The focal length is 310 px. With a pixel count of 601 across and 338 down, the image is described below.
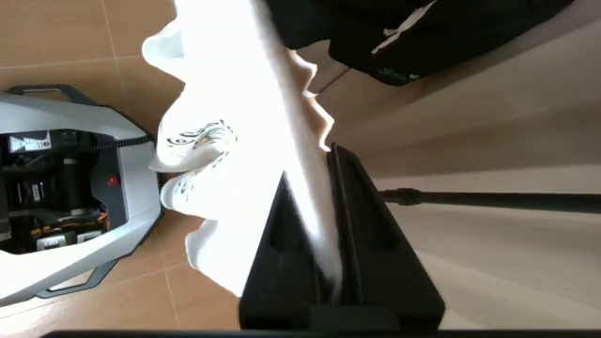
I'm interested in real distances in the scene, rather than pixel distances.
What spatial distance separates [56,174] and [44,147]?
79mm

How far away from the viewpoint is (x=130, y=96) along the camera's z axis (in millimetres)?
1096

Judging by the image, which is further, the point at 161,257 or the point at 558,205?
the point at 161,257

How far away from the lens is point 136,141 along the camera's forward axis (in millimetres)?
907

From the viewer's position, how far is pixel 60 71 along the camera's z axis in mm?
1022

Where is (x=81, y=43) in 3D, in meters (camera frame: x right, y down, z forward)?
(-0.753, -0.437, 1.045)

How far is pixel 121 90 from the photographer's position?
3.567 ft

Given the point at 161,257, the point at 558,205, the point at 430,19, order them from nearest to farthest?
the point at 558,205 < the point at 430,19 < the point at 161,257

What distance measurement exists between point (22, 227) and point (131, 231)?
29.5 cm

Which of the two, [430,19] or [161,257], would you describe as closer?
[430,19]

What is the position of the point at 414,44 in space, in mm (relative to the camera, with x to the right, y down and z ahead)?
(219, -233, 564)

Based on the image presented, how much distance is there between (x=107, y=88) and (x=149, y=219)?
523mm

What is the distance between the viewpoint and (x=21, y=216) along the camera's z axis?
83.6cm

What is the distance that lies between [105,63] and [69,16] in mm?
186

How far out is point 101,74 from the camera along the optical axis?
3.499 feet

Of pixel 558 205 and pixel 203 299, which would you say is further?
pixel 203 299

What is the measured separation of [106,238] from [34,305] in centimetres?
45.0

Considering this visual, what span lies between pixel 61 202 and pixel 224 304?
69.6 centimetres

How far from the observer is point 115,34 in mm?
1085

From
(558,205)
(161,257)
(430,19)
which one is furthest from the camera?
(161,257)

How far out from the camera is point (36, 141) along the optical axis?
0.84 meters

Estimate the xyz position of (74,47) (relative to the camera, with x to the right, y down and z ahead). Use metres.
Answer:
(-0.771, -0.421, 1.038)

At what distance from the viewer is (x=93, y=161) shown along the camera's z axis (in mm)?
897
